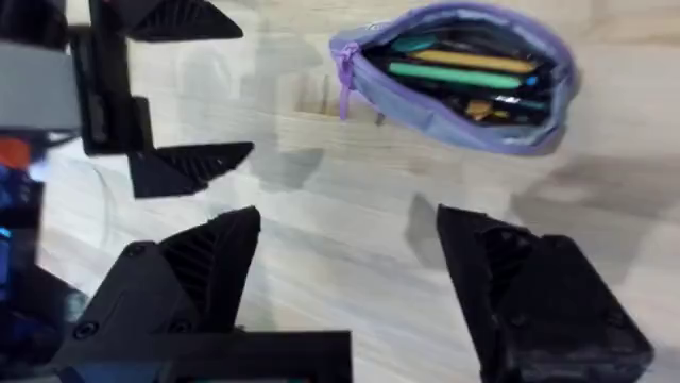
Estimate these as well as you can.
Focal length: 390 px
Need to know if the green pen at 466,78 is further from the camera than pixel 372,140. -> No
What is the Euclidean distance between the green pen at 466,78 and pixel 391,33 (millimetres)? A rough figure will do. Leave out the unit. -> 77
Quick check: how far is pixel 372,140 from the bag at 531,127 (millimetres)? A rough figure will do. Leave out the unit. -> 160
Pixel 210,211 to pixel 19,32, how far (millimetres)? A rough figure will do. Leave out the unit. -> 281
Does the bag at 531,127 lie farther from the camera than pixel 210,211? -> No
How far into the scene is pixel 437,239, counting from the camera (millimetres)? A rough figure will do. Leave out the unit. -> 384
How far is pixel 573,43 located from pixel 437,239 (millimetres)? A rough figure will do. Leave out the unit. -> 210
